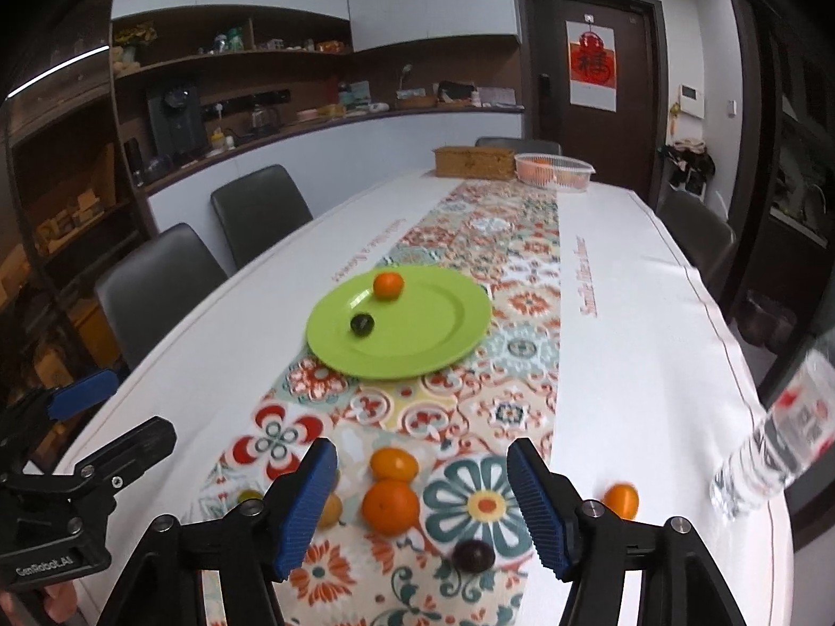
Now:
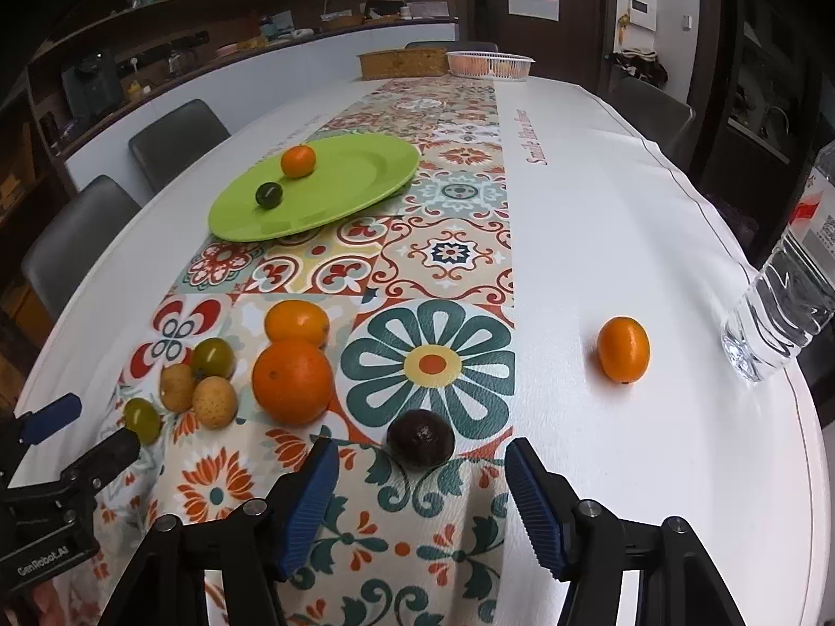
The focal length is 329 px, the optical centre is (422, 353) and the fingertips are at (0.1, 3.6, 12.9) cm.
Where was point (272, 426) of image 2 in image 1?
[368, 531]
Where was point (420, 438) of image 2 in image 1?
[474, 557]
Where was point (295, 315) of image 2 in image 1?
[395, 461]
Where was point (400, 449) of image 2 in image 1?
[459, 561]
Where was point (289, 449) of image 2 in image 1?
[380, 550]
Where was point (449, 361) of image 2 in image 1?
[498, 504]
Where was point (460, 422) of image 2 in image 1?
[500, 546]
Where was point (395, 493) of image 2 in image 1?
[452, 586]
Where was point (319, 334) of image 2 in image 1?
[411, 477]
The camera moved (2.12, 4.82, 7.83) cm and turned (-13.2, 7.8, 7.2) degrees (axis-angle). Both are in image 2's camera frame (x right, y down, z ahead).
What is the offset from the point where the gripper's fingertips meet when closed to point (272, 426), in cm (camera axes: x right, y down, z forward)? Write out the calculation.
In image 1: (368, 531)
Lens distortion: too large to triangulate
Estimated depth ≈ 15.4 cm
Right of the camera ≈ -7.7 cm
Down from the camera ≈ 3.7 cm
From the fingertips = (right, down, depth) - fingertips = (-7.7, 3.7, 15.4) - (0.1, 3.6, 12.9) = (-7.8, 0.1, 2.5) cm
Between the fingers? no
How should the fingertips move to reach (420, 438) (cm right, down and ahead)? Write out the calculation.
In image 1: (474, 557)
Lens distortion: too large to triangulate
Estimated depth ≈ 12.8 cm
Right of the camera = (x - centre x) × depth / focal length = (420 - 422) × 12.8 / 329 = -0.1 cm
Down from the camera = (y - centre y) × depth / focal length = (438 - 353) × 12.8 / 329 = 3.3 cm
From the fingertips = (right, down, depth) - fingertips = (-0.1, 3.3, 12.8) - (0.1, 3.6, 12.9) = (-0.2, -0.3, -0.1) cm
Between the fingers? yes
